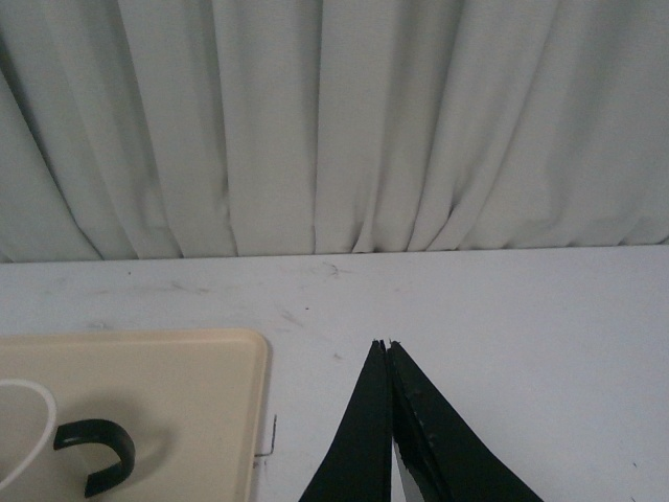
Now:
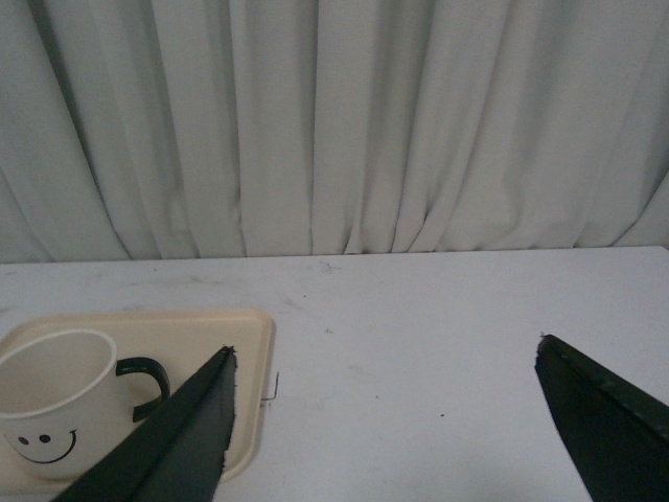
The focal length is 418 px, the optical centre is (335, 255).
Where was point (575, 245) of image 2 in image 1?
[621, 242]
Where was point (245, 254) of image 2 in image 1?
[235, 253]
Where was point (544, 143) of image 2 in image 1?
[601, 124]
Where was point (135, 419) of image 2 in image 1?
[88, 495]
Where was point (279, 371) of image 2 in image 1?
[277, 414]
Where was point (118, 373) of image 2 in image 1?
[58, 447]
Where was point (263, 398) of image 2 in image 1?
[258, 454]
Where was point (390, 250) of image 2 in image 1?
[406, 248]
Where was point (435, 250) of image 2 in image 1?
[458, 248]
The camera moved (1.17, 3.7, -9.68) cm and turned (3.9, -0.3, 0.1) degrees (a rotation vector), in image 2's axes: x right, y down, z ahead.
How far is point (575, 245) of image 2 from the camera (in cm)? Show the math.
Same point in image 1: (621, 242)
Lens distortion: small
Corrected for the turn = (621, 242) rotated by (-3.9, 0.3, -0.1) degrees = (624, 270)
Disparity in x = 624 - 575 = 49 px
Pixels from centre = 624 - 335 = 289 px
Depth = (focal length · move right - pixels from centre · move ahead) / disparity = (418 · 1.17 - 289 · (-9.68)) / 49 = (489.06 - (-2797.52)) / 49 = 3286.58 / 49 = 67.1 cm
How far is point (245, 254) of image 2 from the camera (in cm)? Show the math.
Same point in image 1: (235, 253)
Lens distortion: small
Corrected for the turn = (235, 253) rotated by (-3.9, 0.3, -0.1) degrees = (237, 282)
Disparity in y = 282 - 254 = 28 px
Pixels from centre = 282 - 255 = 27 px
Depth = (focal length · move down - pixels from centre · move ahead) / disparity = (418 · 3.7 - 27 · (-9.68)) / 28 = (1546.6 - (-261.36)) / 28 = 1807.96 / 28 = 64.6 cm
